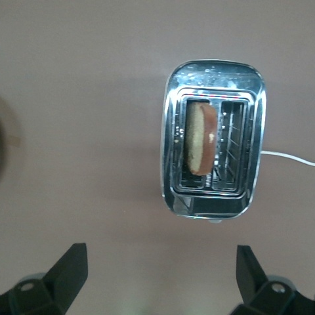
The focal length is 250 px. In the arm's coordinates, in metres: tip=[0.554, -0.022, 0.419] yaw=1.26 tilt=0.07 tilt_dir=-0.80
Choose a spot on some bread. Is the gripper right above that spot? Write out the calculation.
Bread: at (202, 138)
Going straight down, the gripper lands at: (178, 169)
Offset right in the picture: about 0.034 m
Offset up in the picture: about 0.053 m
Picture right, in the arm's axes = (cos(yaw), sin(yaw)) = (cos(1.26), sin(1.26)) = (0.306, 0.952)
Picture up, in the arm's axes = (-sin(yaw), cos(yaw)) = (-0.952, 0.306)
Move = offset right * picture right + offset up * picture up = 0.034 * (0.306, 0.952) + 0.053 * (-0.952, 0.306) = (-0.040, 0.049) m
Goal = tip + move = (0.554, -0.022) + (-0.040, 0.049) = (0.514, 0.027) m
Length of the move = sqrt((-0.040)^2 + 0.049^2) = 0.063 m
Lined up (within 0.02 m)? 0.063 >= 0.02, so no
